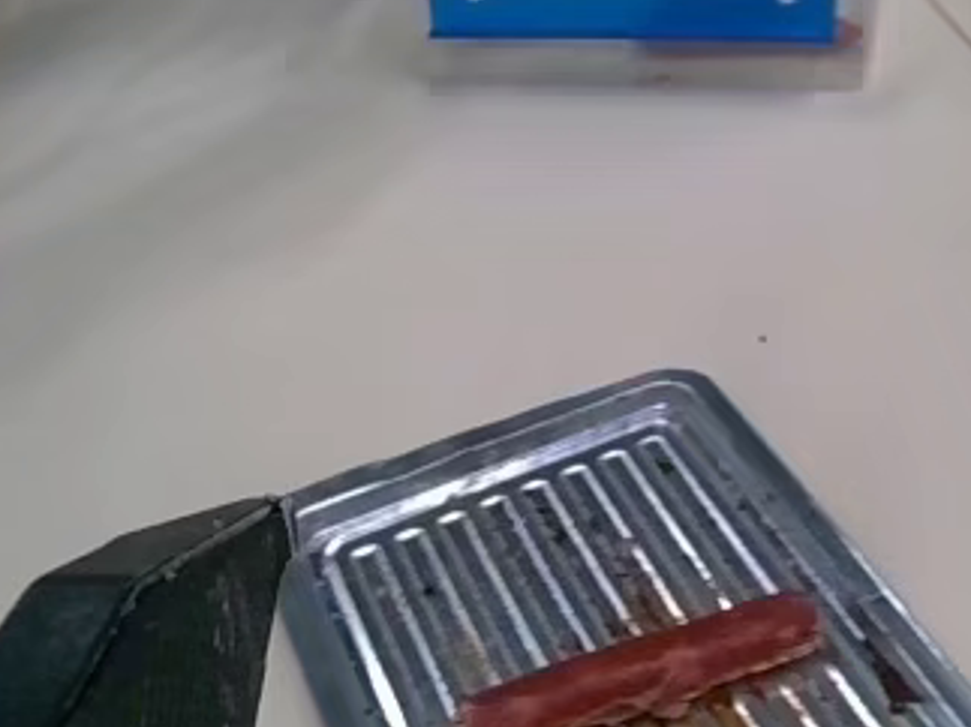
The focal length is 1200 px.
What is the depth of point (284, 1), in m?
0.544
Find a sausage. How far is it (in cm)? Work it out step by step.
Location: (653, 674)
Endpoints: (624, 641), (647, 712)
Apparent size = √((647 - 624)² + (712 - 641)²) = 75 px
Real size ≈ 1.7 cm
Depth = focal length · real size / apparent size = 1200 · 1.7 / 75 = 27.2 cm
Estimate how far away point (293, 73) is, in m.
0.503
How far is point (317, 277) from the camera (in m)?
0.416
